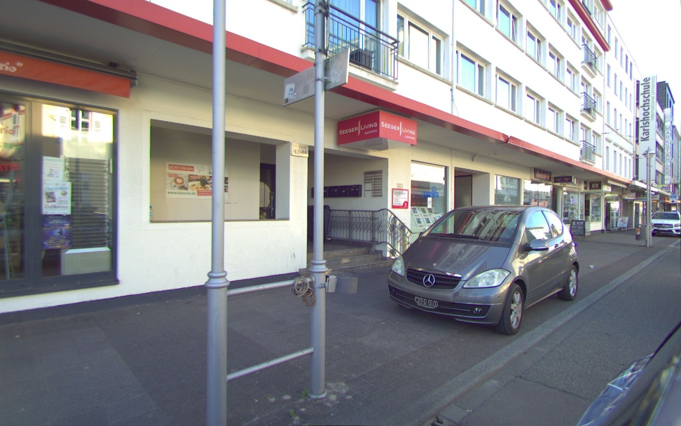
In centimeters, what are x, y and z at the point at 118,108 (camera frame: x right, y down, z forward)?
(-310, -138, 502)

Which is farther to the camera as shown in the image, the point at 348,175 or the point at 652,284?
the point at 348,175

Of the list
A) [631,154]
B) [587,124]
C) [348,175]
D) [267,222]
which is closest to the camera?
[267,222]

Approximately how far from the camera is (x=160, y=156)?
23.9 ft

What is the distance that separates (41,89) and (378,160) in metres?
6.85

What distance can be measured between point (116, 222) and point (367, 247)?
19.0 ft

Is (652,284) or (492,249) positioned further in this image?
(652,284)

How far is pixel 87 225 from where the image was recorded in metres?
4.92

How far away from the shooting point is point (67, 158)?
15.6 ft

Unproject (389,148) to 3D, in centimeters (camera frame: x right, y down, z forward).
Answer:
(138, -149, 900)

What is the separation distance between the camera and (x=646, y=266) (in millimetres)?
9801

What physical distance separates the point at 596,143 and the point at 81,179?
91.0 ft

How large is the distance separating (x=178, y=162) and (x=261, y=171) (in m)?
1.93

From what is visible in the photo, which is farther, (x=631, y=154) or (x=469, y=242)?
(x=631, y=154)

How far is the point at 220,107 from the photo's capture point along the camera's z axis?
2.20m

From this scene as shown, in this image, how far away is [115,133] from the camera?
502 centimetres

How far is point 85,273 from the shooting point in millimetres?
4764

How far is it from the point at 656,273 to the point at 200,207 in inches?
434

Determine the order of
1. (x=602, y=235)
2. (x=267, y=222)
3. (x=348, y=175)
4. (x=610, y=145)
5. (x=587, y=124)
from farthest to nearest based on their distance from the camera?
(x=610, y=145) → (x=587, y=124) → (x=602, y=235) → (x=348, y=175) → (x=267, y=222)

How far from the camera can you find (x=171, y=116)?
5475mm

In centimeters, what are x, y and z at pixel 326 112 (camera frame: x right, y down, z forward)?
(-8, -75, 281)

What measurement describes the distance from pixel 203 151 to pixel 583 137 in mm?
22723

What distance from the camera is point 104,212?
499cm
